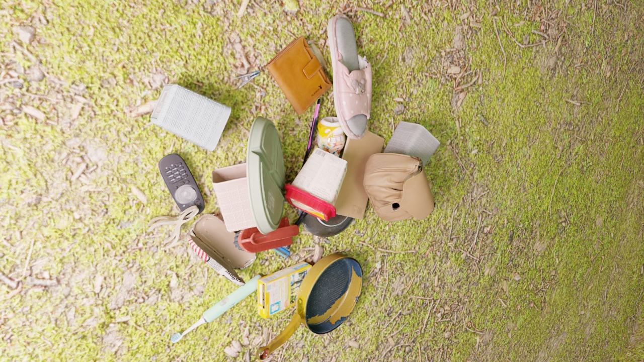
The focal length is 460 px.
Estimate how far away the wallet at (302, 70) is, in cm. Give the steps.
Endpoints: (282, 48), (316, 100)
Real span ≈ 13.1 cm
Apparent span = √((316 - 282)² + (100 - 48)²) = 62 px
Distance = focal length × real span / apparent span = 460 × 13.1 / 62 = 97.2 cm
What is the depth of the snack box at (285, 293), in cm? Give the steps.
Endpoints: (257, 288), (311, 266)
Real span ≈ 13.3 cm
Apparent span = √((311 - 257)² + (288 - 266)²) = 58 px
Distance = focal length × real span / apparent span = 460 × 13.3 / 58 = 105.5 cm
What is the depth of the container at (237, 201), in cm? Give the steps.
Endpoints: (228, 166), (239, 230)
Real span ≈ 13.0 cm
Apparent span = √((239 - 228)² + (230 - 166)²) = 65 px
Distance = focal length × real span / apparent span = 460 × 13.0 / 65 = 92.0 cm
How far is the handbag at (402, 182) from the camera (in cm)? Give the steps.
Endpoints: (364, 186), (429, 186)
Real span ≈ 15.6 cm
Apparent span = 429 - 364 = 65 px
Distance = focal length × real span / apparent span = 460 × 15.6 / 65 = 110.4 cm
